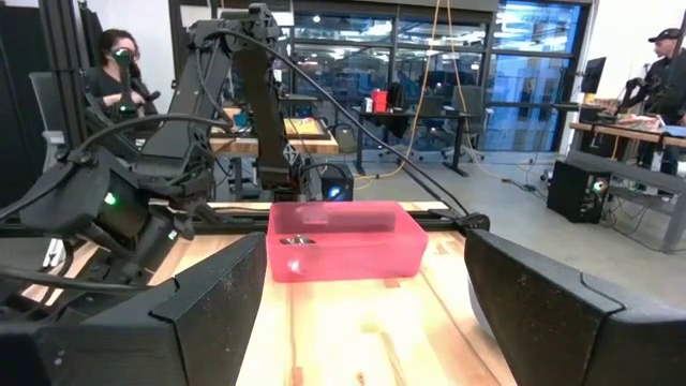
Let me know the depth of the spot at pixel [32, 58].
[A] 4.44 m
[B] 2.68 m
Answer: B
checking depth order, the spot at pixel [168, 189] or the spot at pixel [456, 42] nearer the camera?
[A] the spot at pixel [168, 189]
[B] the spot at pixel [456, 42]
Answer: A
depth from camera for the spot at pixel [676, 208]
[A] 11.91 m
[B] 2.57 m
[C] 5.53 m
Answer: B
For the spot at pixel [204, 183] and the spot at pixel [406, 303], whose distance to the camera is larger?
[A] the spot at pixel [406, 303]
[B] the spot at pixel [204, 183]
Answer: A
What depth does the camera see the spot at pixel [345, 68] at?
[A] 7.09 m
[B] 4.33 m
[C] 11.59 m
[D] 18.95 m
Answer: B
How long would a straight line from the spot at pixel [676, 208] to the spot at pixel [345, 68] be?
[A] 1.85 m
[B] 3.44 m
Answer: B
